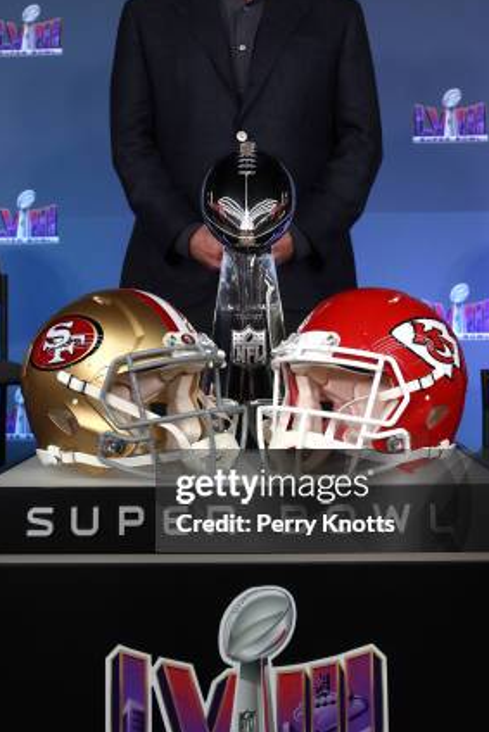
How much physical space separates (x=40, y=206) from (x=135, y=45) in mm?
1604

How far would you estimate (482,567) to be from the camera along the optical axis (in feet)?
3.19

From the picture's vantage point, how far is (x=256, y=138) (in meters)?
2.04

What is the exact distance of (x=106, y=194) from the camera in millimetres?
3540

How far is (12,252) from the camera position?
3573 mm

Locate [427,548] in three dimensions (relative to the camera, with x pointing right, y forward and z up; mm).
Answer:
(171, 983, -170)

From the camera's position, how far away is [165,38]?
6.64 feet

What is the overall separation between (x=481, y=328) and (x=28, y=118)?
1707mm

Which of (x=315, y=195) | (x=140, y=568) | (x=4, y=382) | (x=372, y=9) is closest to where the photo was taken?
(x=140, y=568)

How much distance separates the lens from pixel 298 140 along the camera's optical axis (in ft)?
6.75

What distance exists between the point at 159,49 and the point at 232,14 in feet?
0.54

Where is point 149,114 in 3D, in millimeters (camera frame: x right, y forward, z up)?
(-186, 2022, 493)

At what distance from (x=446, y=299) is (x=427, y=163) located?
0.47 m

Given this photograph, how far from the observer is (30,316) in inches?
141

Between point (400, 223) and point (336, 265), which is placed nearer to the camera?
point (336, 265)

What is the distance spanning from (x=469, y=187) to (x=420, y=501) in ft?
8.75

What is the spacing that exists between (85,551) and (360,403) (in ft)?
1.19

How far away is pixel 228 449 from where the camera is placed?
1.13 meters

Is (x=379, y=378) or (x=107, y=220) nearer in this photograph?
(x=379, y=378)

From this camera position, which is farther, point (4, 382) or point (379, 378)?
point (4, 382)

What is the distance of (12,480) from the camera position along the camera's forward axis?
1.05 meters

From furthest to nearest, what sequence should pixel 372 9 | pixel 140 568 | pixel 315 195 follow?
pixel 372 9 → pixel 315 195 → pixel 140 568

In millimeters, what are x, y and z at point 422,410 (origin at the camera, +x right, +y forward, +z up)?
(197, 1158, -49)
